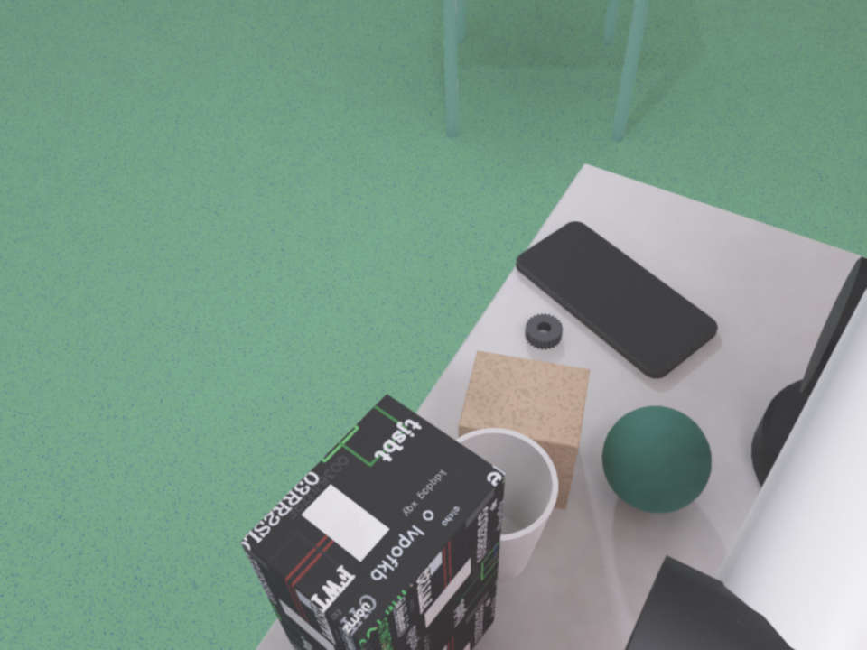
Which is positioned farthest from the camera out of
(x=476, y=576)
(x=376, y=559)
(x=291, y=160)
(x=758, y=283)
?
(x=291, y=160)

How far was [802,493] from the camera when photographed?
0.269 meters

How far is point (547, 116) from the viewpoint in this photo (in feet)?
6.556

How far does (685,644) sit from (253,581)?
117.4 cm

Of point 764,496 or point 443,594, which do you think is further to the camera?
point 443,594

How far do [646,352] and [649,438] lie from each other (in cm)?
12.2

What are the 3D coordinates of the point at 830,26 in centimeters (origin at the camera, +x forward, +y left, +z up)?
(219.3, -102.7, 77.3)

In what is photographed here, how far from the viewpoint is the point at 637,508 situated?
20.71 inches

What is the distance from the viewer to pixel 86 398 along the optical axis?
5.044ft

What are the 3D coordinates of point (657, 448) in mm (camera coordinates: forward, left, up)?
(501, -132, -73)

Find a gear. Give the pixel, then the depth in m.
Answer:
(541, 337), 0.623 m

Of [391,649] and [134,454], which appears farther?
[134,454]

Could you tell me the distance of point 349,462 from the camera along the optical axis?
1.202 feet

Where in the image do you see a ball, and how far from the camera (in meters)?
(657, 459), 0.499 meters

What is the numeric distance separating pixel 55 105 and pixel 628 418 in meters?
1.971

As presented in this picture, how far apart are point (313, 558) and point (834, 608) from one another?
0.190 m

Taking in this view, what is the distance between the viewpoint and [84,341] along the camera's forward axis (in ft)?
5.312

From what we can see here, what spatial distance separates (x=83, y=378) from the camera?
1565 mm

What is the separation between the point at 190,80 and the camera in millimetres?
2128
